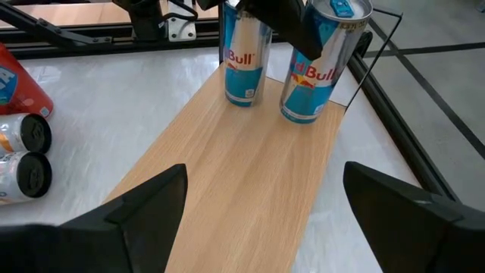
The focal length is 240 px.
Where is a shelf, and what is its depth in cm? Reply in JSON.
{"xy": [242, 182], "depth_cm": 27.1}
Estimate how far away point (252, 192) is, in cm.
26.4
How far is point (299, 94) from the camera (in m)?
0.27
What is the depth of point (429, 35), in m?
2.10
